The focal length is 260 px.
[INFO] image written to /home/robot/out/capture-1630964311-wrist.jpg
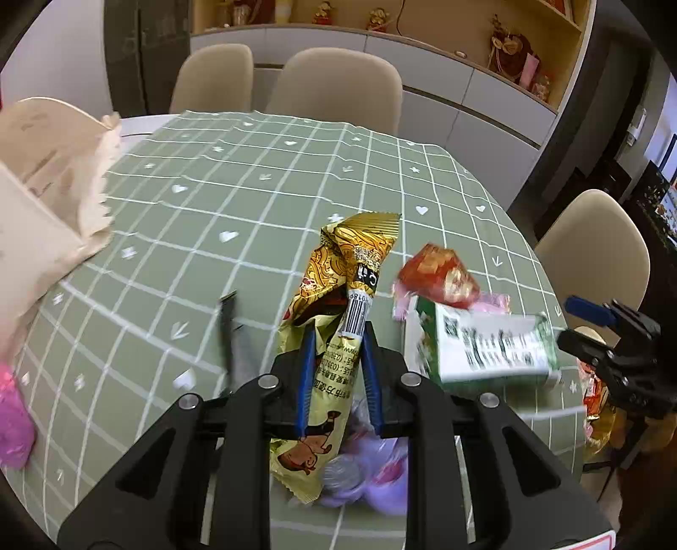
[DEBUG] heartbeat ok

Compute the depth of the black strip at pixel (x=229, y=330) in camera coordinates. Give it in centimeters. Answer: 15.9 centimeters.
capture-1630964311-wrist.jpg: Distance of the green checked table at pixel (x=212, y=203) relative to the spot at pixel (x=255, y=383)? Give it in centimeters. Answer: 22.5 centimeters.
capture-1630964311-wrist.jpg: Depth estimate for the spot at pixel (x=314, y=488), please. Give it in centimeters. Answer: 8.6 centimeters.
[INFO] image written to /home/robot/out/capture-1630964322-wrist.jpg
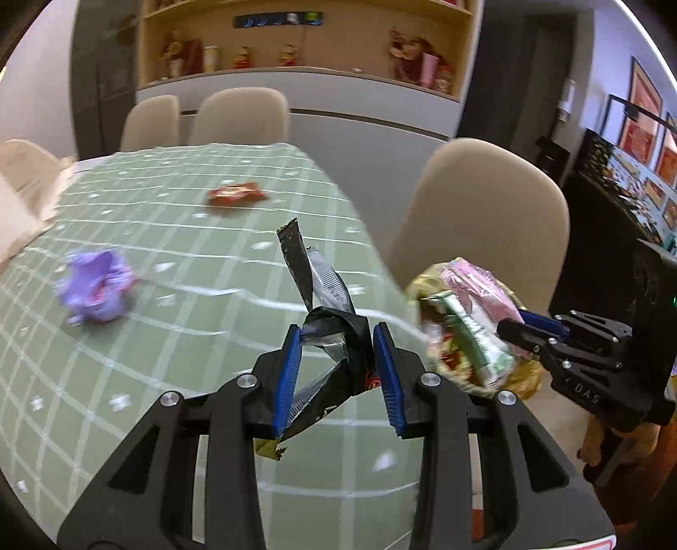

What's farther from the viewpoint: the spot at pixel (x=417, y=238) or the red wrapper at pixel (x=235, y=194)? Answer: The spot at pixel (x=417, y=238).
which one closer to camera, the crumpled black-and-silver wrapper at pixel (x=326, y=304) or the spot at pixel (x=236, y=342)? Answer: The crumpled black-and-silver wrapper at pixel (x=326, y=304).
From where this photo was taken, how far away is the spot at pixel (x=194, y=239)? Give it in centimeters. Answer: 25.8 centimeters.
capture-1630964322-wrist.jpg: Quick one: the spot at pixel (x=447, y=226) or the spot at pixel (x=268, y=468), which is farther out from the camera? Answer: The spot at pixel (x=447, y=226).
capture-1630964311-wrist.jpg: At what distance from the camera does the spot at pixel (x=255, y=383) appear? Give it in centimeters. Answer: 7.6 centimeters.
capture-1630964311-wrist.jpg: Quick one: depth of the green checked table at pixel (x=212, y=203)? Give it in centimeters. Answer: 24.5 centimeters.
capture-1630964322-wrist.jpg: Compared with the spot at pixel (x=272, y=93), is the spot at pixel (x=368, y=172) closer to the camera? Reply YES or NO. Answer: NO.
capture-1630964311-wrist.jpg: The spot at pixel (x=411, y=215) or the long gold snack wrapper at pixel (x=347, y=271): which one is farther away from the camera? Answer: The spot at pixel (x=411, y=215).
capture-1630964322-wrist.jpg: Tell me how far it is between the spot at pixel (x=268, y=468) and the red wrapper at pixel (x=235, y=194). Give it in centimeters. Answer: 29.3 centimeters.
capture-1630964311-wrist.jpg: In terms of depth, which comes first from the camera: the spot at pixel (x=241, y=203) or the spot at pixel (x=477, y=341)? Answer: The spot at pixel (x=477, y=341).
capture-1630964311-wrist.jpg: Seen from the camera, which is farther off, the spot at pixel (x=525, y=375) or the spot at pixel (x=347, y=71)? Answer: The spot at pixel (x=347, y=71).
